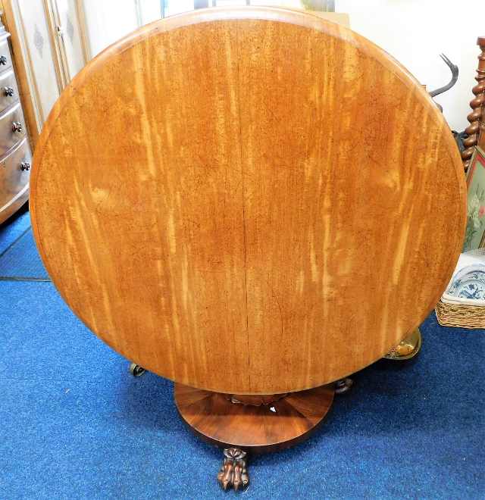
1. what depth is the antler at
Roughly 3.09 metres from the viewpoint.
2. camera to the carved claw foot located at (233, 470) distance pls
Close to 2.72 metres.
3. What is the true 3D distance from the tilt top table located at (247, 212) to the spot at (420, 273)?
approx 0.53 metres
4. What distance separates the tilt top table from the camera?
Roughly 2.34 metres.
5. Verify: the spot at (420, 273) has smaller depth from the camera than the table pedestal base located at (251, 423).
yes
6. What's the range from the camera to the spot at (348, 115)?
About 2.19 metres.
